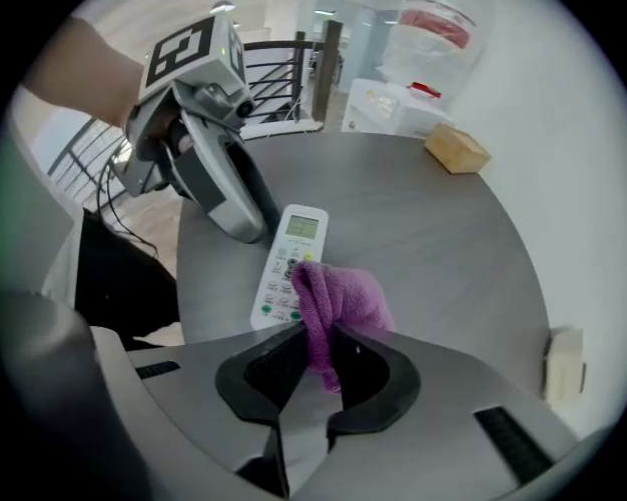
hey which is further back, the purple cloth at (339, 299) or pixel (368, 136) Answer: pixel (368, 136)
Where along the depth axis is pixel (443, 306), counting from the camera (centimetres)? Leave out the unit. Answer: 14.7
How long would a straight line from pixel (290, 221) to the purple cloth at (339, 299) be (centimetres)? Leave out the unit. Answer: 10.7
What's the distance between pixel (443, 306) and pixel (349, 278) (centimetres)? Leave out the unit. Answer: 14.7
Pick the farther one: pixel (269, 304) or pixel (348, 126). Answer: pixel (348, 126)
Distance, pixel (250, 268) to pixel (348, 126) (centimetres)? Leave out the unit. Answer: 63.7
